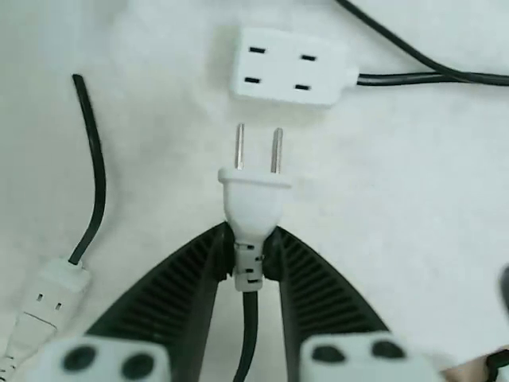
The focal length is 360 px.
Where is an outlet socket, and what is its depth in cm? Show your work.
Pixel: (286, 67)
Endpoints: (234, 59), (358, 76)
Size in the image = √((358 - 234)² + (76 - 59)²) = 125 px
Actual size ≈ 5.5 cm
Depth = focal length × actual size / size in the image = 360 × 5.5 / 125 = 15.8 cm
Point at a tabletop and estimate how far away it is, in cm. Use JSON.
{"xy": [413, 207], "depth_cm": 19.7}
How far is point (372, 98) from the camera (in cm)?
17.4
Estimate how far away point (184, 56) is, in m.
0.171
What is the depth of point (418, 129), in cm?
17.9
